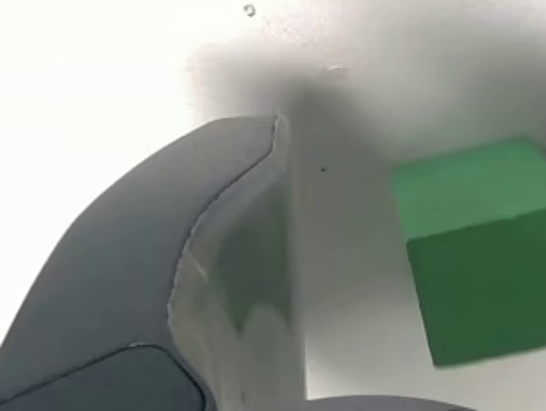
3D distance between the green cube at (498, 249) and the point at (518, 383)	9.0 cm
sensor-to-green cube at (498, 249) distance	15.9 cm
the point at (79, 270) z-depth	8.7 cm
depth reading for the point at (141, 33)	18.1 cm
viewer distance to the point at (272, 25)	17.8 cm
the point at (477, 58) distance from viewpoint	18.0 cm
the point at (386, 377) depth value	23.0 cm
